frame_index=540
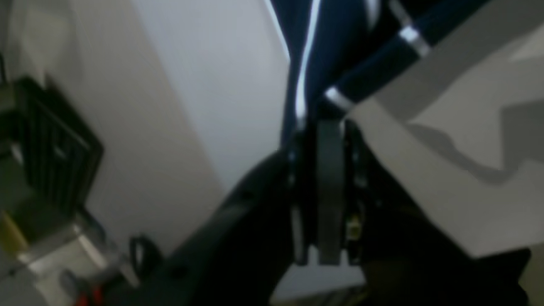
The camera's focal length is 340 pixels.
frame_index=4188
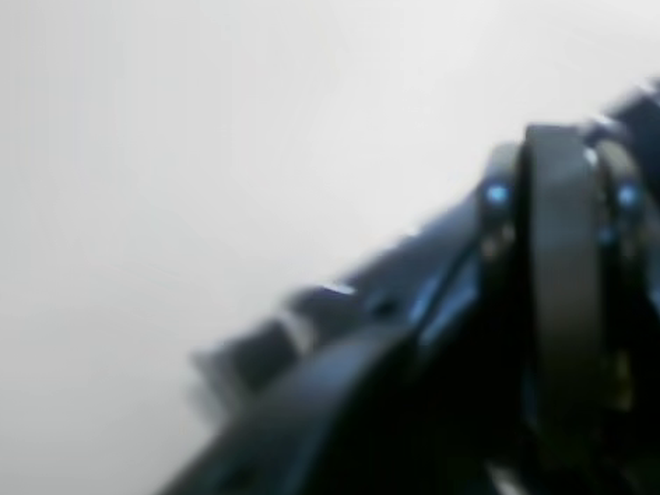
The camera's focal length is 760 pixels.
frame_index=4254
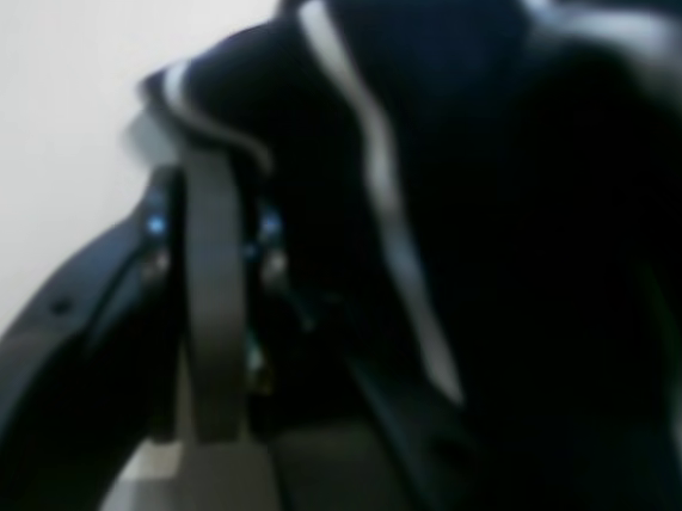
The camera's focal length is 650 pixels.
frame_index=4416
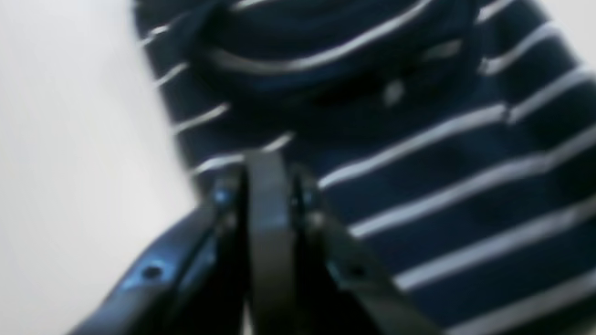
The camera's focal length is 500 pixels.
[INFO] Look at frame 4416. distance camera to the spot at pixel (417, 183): 24cm
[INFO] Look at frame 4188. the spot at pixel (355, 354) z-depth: 8cm
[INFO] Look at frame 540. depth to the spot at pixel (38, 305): 293cm
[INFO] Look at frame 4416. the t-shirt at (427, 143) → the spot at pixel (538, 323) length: 9cm
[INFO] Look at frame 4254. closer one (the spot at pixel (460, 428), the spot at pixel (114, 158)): the spot at pixel (460, 428)
